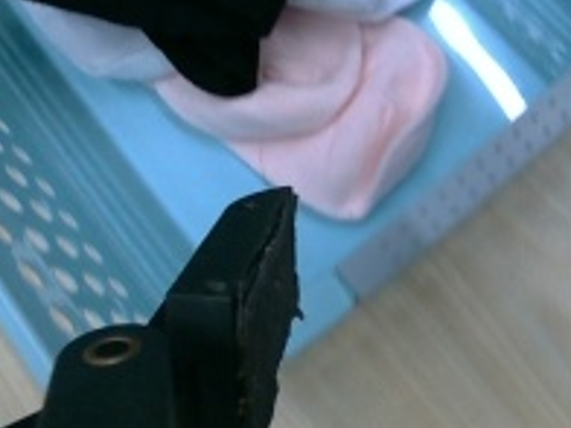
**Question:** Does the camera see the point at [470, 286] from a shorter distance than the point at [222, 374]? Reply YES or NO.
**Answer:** NO

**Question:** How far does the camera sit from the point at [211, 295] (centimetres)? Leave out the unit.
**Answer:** 7.3

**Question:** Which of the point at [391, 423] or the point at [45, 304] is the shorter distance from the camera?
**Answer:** point at [45, 304]

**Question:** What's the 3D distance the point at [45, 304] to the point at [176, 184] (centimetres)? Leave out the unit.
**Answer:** 8.6

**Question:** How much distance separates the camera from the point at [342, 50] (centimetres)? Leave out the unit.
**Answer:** 23.1

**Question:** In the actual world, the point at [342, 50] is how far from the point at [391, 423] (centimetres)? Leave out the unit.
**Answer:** 13.3

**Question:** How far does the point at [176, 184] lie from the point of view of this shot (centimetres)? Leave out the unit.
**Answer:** 24.4

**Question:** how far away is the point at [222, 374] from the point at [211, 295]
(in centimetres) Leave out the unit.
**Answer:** 0.9

